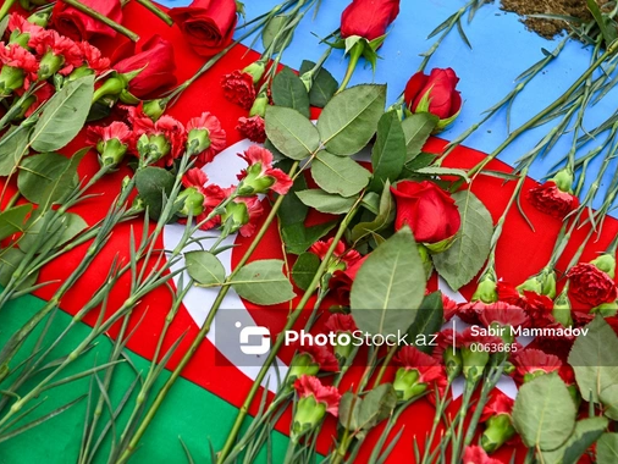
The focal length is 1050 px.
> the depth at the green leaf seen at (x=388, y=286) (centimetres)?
70.2 cm.
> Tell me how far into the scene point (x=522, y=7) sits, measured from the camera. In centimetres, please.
101.7 cm.
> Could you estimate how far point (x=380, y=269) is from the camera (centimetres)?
70.2 cm.
